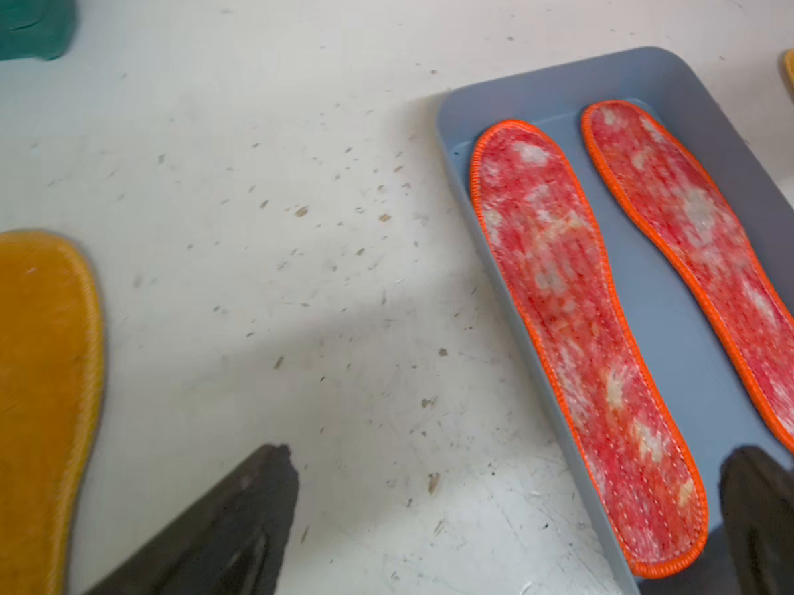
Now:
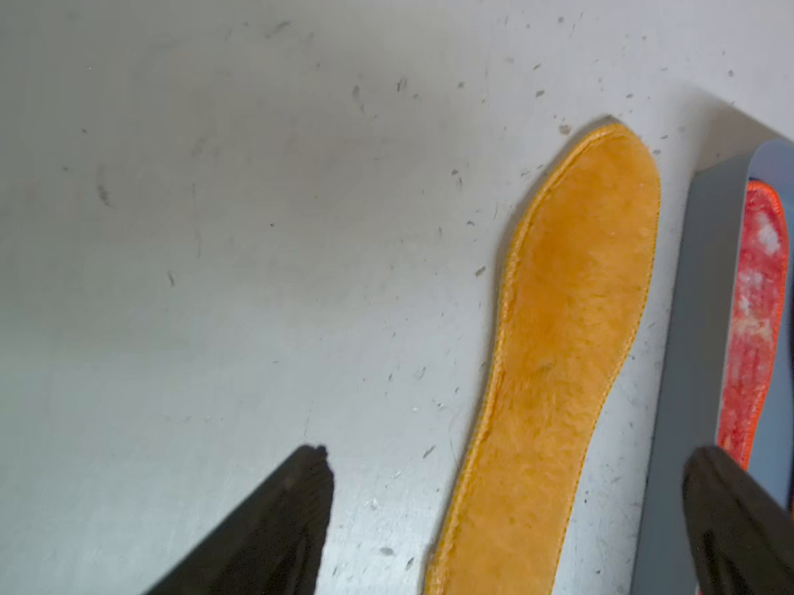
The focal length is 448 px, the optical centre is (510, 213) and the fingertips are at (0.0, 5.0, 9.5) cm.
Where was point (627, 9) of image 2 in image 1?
[312, 97]
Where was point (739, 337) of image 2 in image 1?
[554, 242]
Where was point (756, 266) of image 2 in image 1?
[536, 181]
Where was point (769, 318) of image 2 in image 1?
[573, 209]
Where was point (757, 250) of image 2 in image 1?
[530, 170]
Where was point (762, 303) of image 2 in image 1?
[559, 203]
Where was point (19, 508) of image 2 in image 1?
out of view
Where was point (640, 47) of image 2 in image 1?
[338, 112]
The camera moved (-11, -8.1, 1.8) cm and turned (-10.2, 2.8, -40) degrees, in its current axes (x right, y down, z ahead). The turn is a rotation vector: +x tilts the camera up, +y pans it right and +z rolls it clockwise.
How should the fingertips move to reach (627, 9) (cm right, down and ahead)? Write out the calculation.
Same point in image 1: (312, 97)
Lens distortion: small
With the camera's turn undone = (312, 97) rotated by (10.2, -2.8, 40) degrees = (432, -113)
Parallax in x = 432 - 627 = -195 px
Pixels from centre = 432 - 510 = -78 px
Depth = (focal length * move right - pixels from centre * move ahead) / parallax = (448 * (-11) - (-78) * 1.8) / (-195) = (-4928 - (-140.4)) / (-195) = -4787.6 / (-195) = 24.6 cm
Right of the camera: about 6.4 cm
Down from the camera: about -10.5 cm
Offset = (right, down, depth) - fingertips = (6.4, -10.5, 24.6) - (0.0, 5.0, 9.5) = (6.4, -15.5, 15.1) cm
Between the fingers? no
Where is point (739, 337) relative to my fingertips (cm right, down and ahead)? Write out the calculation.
Same point in image 1: (554, 242)
Lens distortion: small
With the camera's turn undone = (554, 242) rotated by (10.2, -2.8, 40) degrees = (532, 183)
Parallax in x = 532 - 739 = -207 px
Pixels from centre = 532 - 510 = 22 px
Depth = (focal length * move right - pixels from centre * move ahead) / parallax = (448 * (-11) - 22 * 1.8) / (-207) = (-4928 - 39.6) / (-207) = -4967.6 / (-207) = 24.0 cm
Right of the camera: about 12.3 cm
Down from the camera: about 6.2 cm
Offset = (right, down, depth) - fingertips = (12.3, 6.2, 24.0) - (0.0, 5.0, 9.5) = (12.3, 1.2, 14.5) cm
Between the fingers? no
